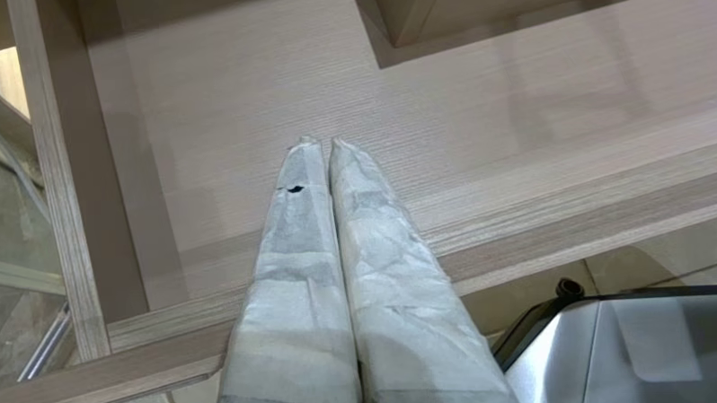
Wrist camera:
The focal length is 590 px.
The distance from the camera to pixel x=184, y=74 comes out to 472 millimeters.
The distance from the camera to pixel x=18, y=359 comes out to 614 millimeters.
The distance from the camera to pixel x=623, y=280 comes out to 757 millimeters.
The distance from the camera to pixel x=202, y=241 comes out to 446 millimeters.
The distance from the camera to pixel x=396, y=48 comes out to 502 millimeters.
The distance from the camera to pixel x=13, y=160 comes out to 579 millimeters.
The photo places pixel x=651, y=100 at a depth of 524 millimeters.
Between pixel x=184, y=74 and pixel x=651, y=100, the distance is 396 millimeters.
